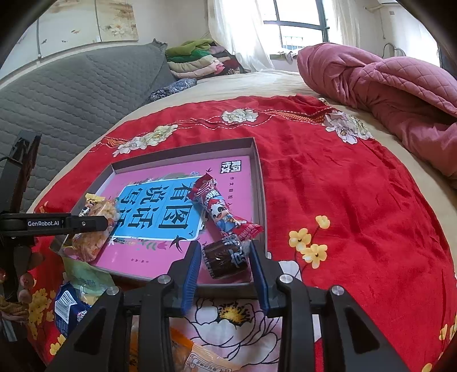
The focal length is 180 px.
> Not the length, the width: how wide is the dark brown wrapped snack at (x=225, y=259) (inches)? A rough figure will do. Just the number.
1
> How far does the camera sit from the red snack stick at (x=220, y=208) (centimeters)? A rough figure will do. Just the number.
17
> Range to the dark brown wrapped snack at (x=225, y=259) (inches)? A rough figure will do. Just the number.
5
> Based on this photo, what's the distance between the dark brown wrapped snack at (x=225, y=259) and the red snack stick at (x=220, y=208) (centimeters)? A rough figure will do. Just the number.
6
